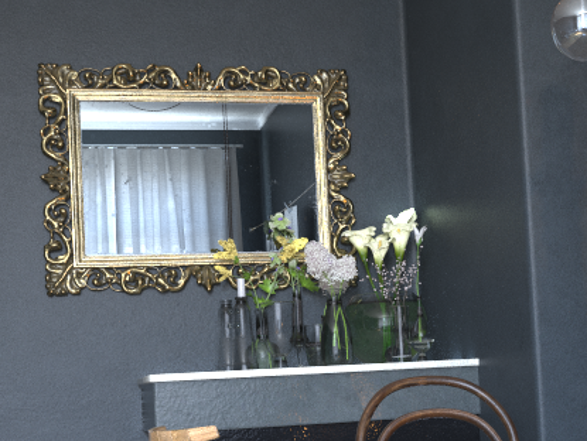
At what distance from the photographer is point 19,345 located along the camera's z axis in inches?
165

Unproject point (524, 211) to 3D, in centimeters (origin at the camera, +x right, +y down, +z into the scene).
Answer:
(63, -3, 342)

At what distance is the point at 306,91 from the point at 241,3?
38 cm

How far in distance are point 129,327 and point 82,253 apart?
11.2 inches

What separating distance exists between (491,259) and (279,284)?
910 millimetres

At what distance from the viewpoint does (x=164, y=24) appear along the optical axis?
443 centimetres

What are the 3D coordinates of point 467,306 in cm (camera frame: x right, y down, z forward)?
(55, 27, 392)

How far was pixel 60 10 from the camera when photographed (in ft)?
14.4

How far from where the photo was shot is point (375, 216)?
4.46m

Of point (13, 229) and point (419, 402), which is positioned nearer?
point (419, 402)

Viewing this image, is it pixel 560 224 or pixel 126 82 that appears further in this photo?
pixel 126 82

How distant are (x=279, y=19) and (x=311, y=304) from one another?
1011 mm

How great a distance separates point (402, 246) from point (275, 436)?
869mm

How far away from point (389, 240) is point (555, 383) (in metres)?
0.99

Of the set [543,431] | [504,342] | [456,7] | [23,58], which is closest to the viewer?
[543,431]

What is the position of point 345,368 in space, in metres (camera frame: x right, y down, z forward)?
(0.16, 0.44, 3.74)

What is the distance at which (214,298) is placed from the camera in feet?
14.2

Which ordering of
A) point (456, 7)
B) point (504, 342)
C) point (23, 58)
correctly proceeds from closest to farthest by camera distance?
1. point (504, 342)
2. point (456, 7)
3. point (23, 58)

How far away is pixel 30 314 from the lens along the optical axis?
421 cm

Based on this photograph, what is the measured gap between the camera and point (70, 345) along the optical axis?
422 centimetres

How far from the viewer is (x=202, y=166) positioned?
436 centimetres

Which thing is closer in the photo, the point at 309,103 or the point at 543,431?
the point at 543,431

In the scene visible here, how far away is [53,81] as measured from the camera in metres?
4.30
